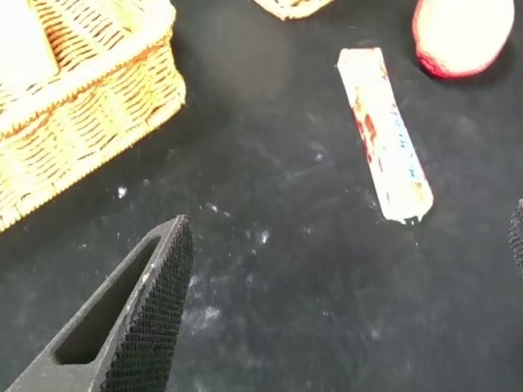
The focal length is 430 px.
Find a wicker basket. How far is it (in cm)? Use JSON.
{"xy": [44, 127], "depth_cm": 21.8}
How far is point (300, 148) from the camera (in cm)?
29.1
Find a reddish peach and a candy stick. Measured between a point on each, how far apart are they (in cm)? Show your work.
Reddish peach: at (463, 32), depth ≈ 28.6 cm
Candy stick: at (386, 134), depth ≈ 27.9 cm
Difference in the image plane ≈ 8.7 cm
Depth difference = 28.6 - 27.9 = 0.7 cm
Total distance = √(difference in the image plane² + depth difference²) = √(8.7² + 0.7²) = 8.7 cm
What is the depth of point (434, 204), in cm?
28.7
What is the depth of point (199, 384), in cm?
22.7
